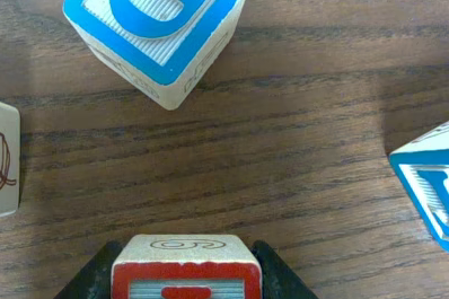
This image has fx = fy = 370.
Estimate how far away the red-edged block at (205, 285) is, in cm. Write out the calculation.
Actual size ≈ 2.9 cm
Edges: (112, 285), (261, 285)
Size in pixels = 261 - 112 = 149 px
Distance from the camera = focal length × actual size / size in pixels = 370 × 2.9 / 149 = 7.2 cm
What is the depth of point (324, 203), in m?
0.103
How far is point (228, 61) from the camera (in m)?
0.107
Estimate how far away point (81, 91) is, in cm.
10.6
